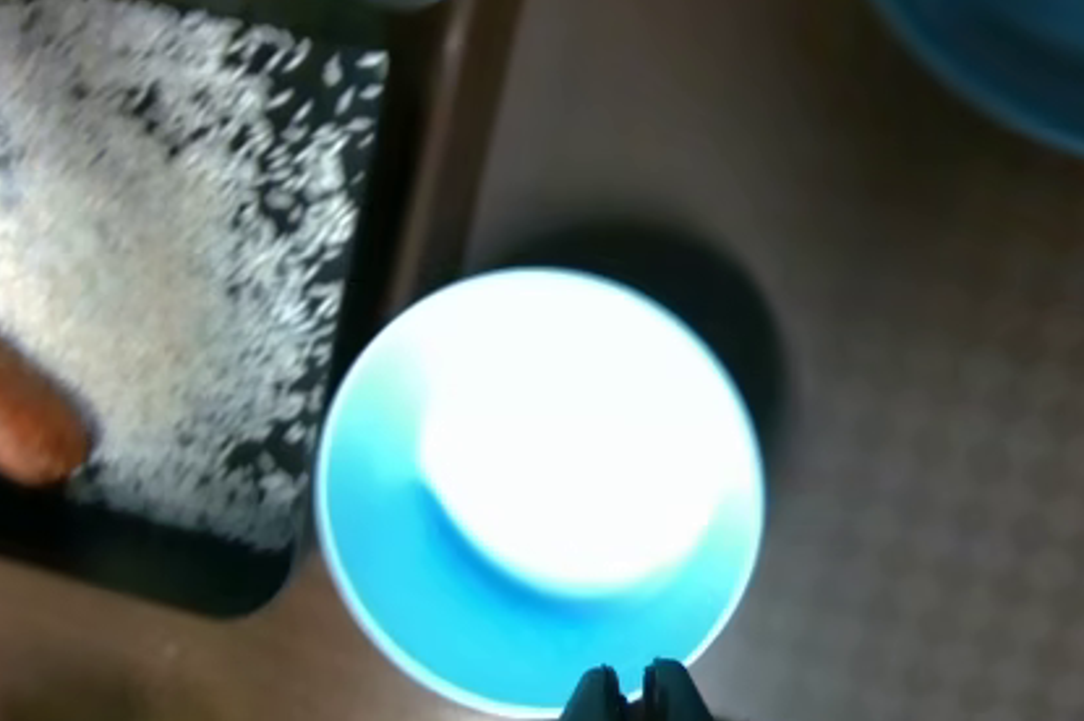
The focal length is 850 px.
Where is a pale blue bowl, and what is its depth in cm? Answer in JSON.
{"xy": [494, 638], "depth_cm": 25.6}
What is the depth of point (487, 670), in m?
0.242
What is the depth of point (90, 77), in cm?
27.5
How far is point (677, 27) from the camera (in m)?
0.253
